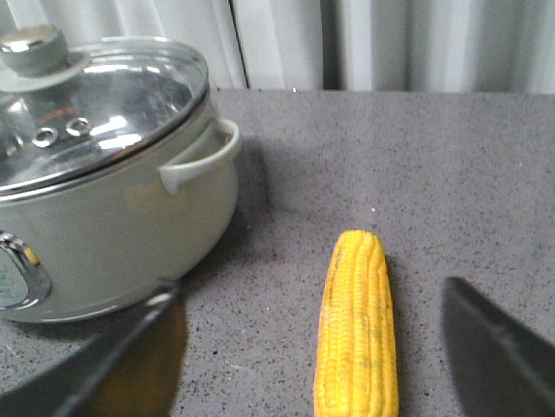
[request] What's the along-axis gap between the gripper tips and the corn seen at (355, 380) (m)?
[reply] 0.113 m or so.
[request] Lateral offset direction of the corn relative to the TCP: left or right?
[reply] Confirmed: right.
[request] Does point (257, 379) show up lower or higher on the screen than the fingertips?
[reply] Point (257, 379) is lower in the image.
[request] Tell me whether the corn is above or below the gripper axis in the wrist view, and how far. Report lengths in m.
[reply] Estimate: 0.128 m down.
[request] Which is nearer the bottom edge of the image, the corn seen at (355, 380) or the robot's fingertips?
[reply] The corn seen at (355, 380) is closer to the bottom edge than the robot's fingertips.
